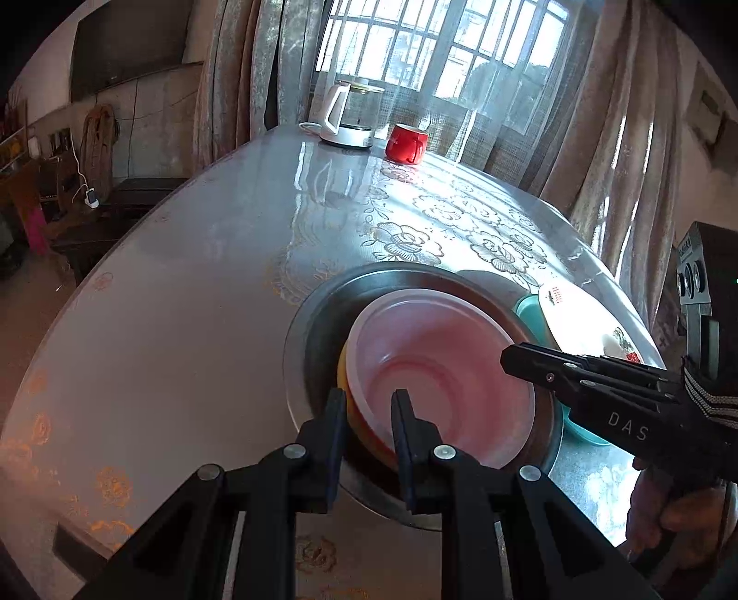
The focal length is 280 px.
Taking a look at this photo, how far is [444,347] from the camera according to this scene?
18.8cm

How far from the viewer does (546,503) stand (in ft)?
0.17

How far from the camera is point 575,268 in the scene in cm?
46.2

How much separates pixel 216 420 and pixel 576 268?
639 millimetres

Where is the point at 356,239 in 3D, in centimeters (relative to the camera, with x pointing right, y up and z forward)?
(-1.1, 9.4, 31.2)

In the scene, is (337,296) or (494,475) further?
(337,296)

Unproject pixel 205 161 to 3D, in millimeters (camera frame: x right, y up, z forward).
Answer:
(-719, 720, 963)

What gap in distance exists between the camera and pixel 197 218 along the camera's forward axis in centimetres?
28.0

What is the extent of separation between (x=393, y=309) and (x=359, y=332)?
3.3 centimetres

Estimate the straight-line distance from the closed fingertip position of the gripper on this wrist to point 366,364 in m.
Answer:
0.04

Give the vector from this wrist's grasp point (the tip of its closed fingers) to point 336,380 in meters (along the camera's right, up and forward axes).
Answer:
(-0.015, 0.005, 0.013)

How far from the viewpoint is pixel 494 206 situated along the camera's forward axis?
54.0cm

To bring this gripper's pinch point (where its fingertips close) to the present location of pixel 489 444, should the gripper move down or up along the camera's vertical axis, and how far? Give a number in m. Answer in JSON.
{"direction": "down", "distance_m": 0.034}

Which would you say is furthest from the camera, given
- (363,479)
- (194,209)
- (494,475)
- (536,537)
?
(194,209)

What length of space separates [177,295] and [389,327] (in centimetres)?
18.0

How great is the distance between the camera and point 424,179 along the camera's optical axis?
53.1cm

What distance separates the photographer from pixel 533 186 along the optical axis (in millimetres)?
964

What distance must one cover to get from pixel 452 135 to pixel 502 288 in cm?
90.7

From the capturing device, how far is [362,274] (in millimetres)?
185

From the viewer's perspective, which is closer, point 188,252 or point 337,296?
point 337,296

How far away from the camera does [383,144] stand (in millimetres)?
683

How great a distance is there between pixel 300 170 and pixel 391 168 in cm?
20.8

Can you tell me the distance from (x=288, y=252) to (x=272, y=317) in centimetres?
8.8

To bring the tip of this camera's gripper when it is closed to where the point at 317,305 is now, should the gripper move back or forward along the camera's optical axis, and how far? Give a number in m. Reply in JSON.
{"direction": "forward", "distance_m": 0.029}

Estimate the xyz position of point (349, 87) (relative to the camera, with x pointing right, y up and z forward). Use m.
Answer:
(-0.037, 0.506, 0.455)

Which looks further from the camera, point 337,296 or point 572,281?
point 572,281

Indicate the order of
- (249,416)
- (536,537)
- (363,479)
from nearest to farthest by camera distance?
(536,537) → (363,479) → (249,416)
